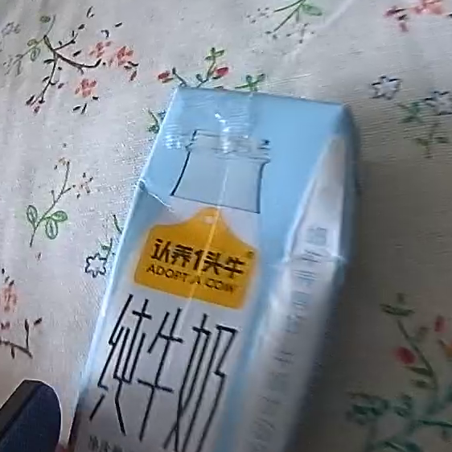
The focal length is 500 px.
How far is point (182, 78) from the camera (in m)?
0.173
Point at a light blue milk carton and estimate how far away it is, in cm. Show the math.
Location: (237, 233)
Edges: (106, 293), (318, 354)
Apparent size = sqrt((318 - 106)^2 + (354 - 293)^2) = 221 px
True size: about 5.2 cm
Distance from the camera = focal length * true size / apparent size = 500 * 5.2 / 221 = 11.8 cm
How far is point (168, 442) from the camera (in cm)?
10.0
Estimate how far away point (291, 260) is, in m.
0.111
